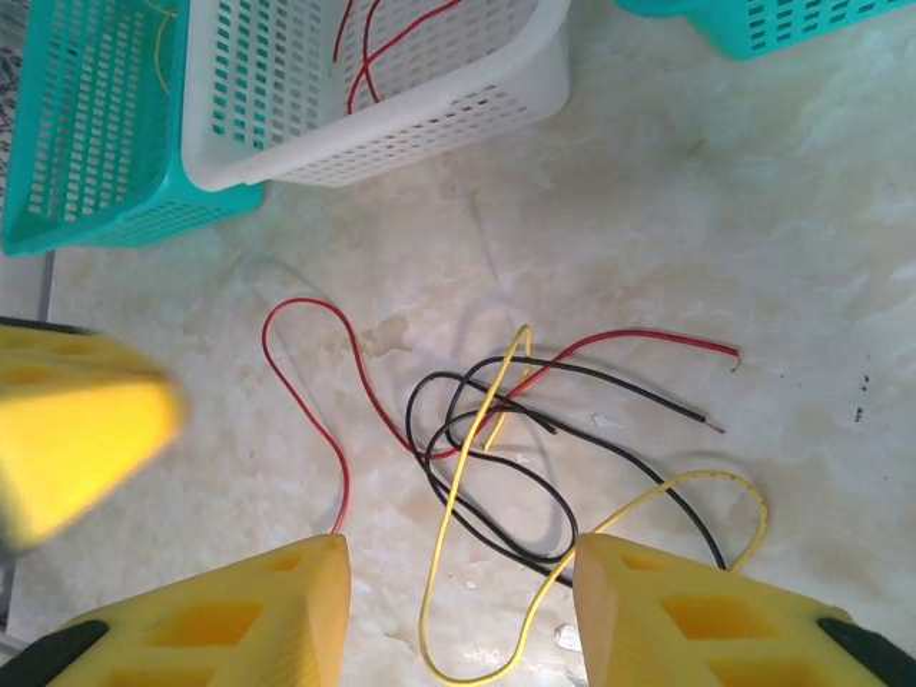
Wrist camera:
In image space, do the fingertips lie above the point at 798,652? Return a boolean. True.
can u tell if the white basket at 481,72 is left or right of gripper Looks like right.
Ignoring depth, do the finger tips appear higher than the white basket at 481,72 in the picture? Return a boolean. False.
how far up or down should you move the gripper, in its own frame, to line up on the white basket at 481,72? It's 7.5 cm up.
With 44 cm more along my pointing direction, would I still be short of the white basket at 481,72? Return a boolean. false
